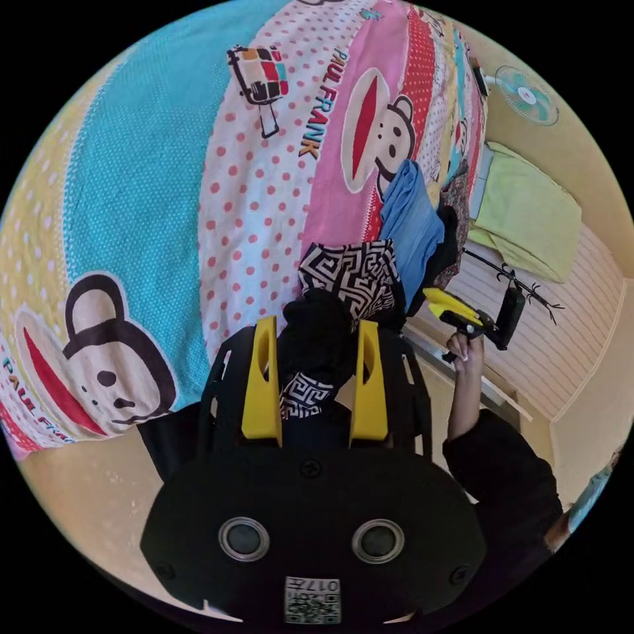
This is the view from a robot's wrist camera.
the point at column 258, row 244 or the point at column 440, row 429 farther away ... The point at column 440, row 429
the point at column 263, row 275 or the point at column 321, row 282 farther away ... The point at column 321, row 282
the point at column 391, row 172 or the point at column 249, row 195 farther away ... The point at column 391, row 172
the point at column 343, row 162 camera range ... 139mm
